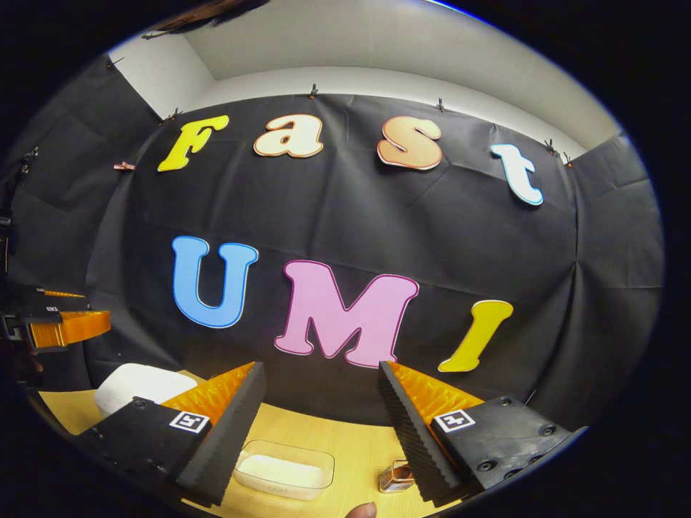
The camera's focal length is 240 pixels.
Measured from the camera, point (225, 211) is 64 centimetres away.
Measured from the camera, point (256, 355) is 63 centimetres away.
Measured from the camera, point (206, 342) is 64 centimetres away.
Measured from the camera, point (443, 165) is 64 centimetres away.
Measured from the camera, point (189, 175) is 65 centimetres away.
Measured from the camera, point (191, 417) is 5 centimetres away.
